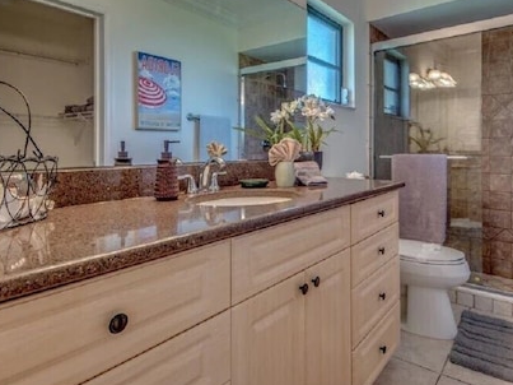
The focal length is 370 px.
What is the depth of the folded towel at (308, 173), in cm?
173.6
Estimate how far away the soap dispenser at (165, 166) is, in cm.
117.0
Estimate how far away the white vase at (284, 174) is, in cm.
166.3
